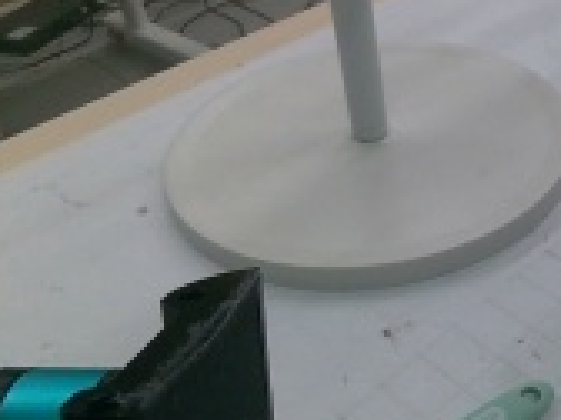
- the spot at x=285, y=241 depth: 32.2 centimetres
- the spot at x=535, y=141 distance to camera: 34.5 centimetres
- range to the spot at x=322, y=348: 28.2 centimetres
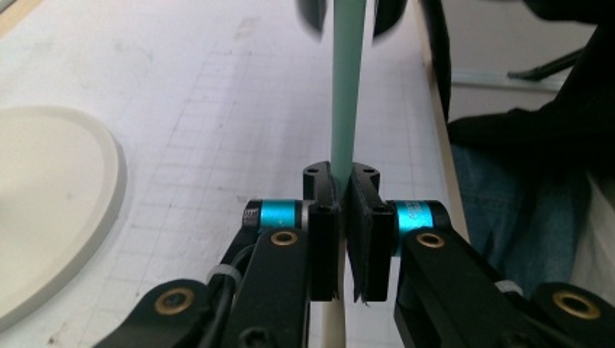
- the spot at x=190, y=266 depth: 21.8 centimetres
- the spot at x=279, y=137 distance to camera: 28.4 centimetres
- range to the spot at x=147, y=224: 23.6 centimetres
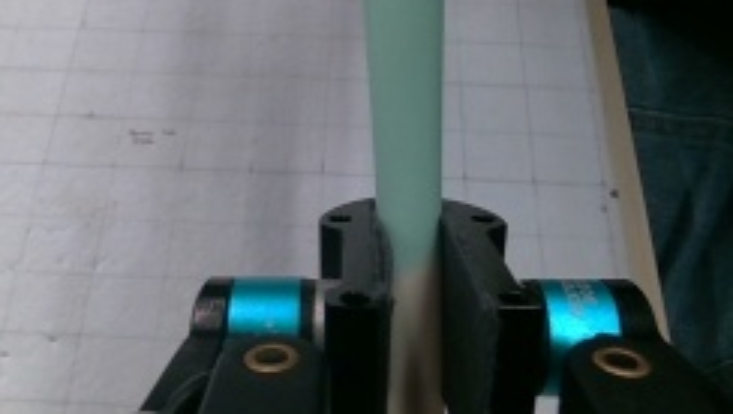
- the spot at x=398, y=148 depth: 9.6 centimetres
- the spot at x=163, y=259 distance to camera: 20.3 centimetres
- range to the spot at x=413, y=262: 10.5 centimetres
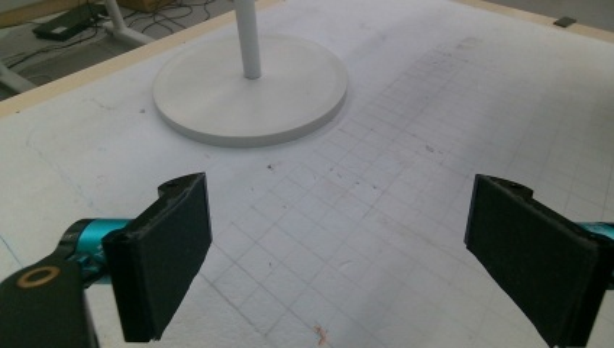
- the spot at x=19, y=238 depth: 21.5 centimetres
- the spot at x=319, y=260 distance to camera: 21.0 centimetres
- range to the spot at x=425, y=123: 31.1 centimetres
